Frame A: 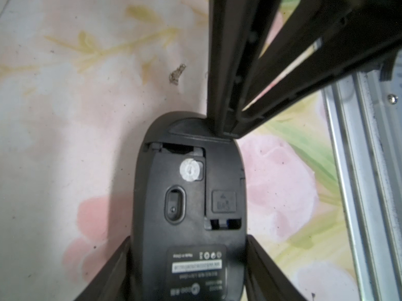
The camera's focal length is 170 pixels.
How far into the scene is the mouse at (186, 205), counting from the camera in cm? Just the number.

7.8

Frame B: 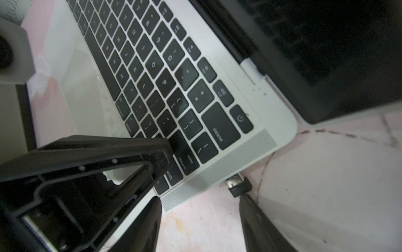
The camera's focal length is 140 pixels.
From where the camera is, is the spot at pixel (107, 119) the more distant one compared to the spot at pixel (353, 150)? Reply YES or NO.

YES

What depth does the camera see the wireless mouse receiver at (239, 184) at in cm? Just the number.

9.3

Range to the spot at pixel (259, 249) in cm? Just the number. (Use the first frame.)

8.4

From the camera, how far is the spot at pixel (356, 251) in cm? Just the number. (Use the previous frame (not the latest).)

15.1

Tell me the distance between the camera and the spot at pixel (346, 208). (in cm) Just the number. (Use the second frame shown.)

7.4

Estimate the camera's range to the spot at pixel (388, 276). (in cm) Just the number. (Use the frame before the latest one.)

15.7

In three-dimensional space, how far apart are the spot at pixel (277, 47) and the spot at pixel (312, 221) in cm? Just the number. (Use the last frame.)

9.4

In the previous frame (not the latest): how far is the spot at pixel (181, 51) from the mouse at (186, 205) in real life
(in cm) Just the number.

10.2

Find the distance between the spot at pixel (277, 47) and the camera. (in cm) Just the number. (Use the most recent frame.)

7.8

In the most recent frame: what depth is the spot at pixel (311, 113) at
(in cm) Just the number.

7.5

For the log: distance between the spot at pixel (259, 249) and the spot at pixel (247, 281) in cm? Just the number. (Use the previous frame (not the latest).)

2.1

